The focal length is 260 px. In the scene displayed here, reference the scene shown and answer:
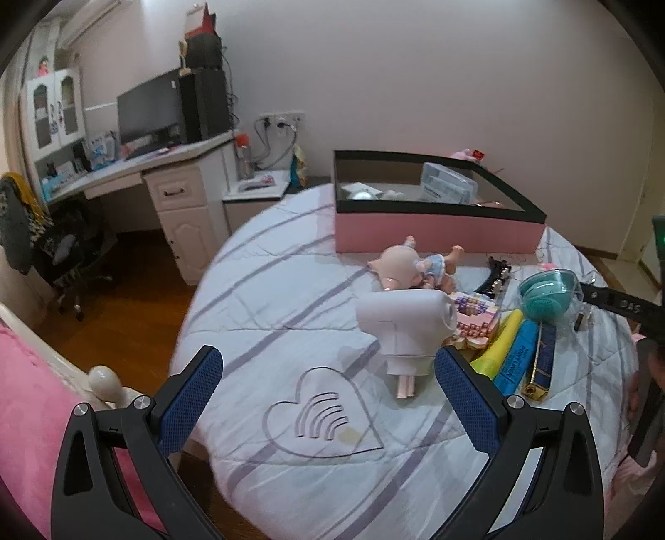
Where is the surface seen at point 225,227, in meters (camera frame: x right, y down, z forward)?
(-0.496, -0.228, 1.189)

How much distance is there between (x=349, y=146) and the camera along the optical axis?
50.97 inches

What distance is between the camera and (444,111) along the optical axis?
3.625 ft

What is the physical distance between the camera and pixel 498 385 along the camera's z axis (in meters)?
0.129

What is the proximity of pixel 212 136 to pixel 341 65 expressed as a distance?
0.753m

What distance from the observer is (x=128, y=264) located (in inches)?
58.89

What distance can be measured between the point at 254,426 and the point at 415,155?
467 mm

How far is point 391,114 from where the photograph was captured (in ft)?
3.806

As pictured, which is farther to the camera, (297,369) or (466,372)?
(297,369)

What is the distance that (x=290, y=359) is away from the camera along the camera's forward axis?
166 mm

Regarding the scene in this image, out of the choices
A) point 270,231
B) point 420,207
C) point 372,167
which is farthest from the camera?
point 372,167

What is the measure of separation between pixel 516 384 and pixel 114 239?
261.9cm

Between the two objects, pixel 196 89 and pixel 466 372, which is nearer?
pixel 466 372

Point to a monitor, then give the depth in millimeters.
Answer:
(150, 112), 989 millimeters

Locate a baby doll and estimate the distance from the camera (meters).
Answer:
(415, 266), 0.204 meters

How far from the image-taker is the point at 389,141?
125.9 centimetres

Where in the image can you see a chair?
(62, 249)

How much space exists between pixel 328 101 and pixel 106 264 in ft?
6.518

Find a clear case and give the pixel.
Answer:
[544, 295]

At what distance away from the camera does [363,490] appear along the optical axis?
0.097 metres

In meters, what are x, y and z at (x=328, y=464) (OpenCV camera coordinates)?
(0.001, 0.103, 0.110)
